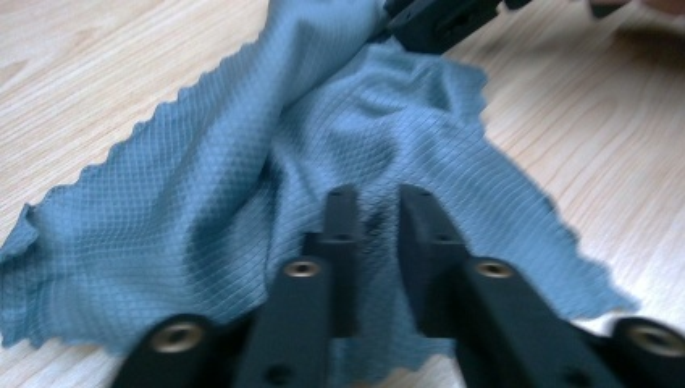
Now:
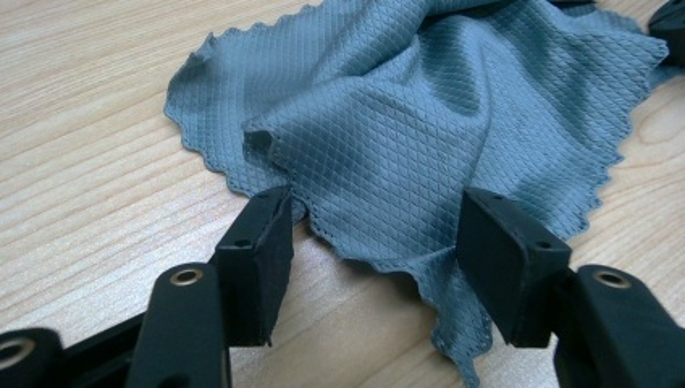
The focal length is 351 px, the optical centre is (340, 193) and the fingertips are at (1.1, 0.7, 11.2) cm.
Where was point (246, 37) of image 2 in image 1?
[76, 191]
